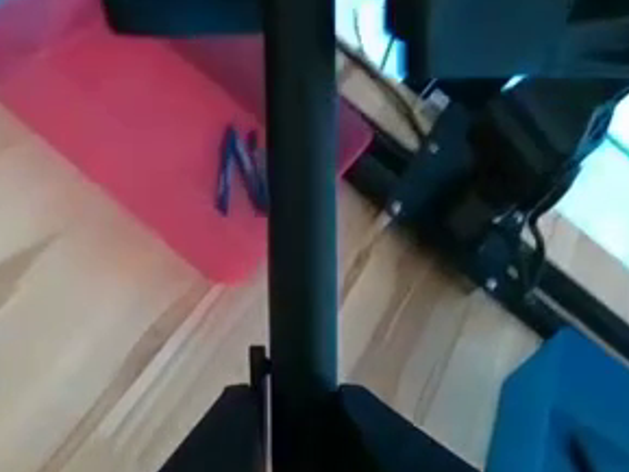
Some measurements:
The actual distance between the point at column 48, row 290 and the dark pen at column 292, row 209 is close to 38.5 centimetres.
Straight-line distance, the point at column 7, row 103 to the point at column 55, row 1: 8.5 centimetres.
Of the dark pen at column 292, row 209 and the point at column 432, row 279, the camera is farther from the point at column 432, row 279.
Depth-wise, of the point at column 366, row 262 and the point at column 414, row 16, the nearer is the point at column 414, row 16.
The point at column 7, row 103 appears at a camera distance of 50.5 centimetres.
